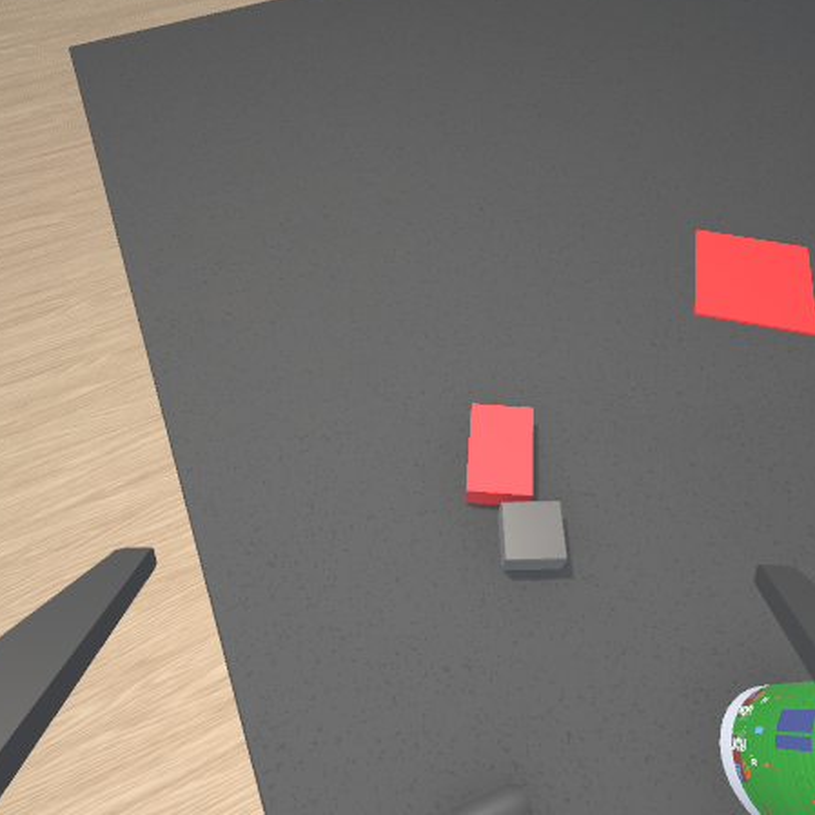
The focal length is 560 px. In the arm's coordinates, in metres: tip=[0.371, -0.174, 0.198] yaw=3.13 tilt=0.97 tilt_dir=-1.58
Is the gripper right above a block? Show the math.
Block: at (532, 536)
Spot straight below the gripper: (452, 670)
Gap right in the picture: about 0.045 m
Gap up in the picture: about 0.071 m
Picture right, in the arm's axes = (cos(yaw), sin(yaw)) = (cos(3.13), sin(3.13)) = (-1.000, 0.012)
Picture up, in the arm's axes = (-sin(yaw), cos(yaw)) = (-0.012, -1.000)
Move = gap right * picture right + gap up * picture up = 0.045 * (-1.000, 0.012) + 0.071 * (-0.012, -1.000) = (-0.046, -0.070) m
New position = tip + move = (0.371, -0.174) + (-0.046, -0.070) = (0.325, -0.244) m
Length of the move = sqrt((-0.046)^2 + (-0.070)^2) = 0.084 m
Lined up (within 0.02 m)? 0.084 >= 0.02, so no
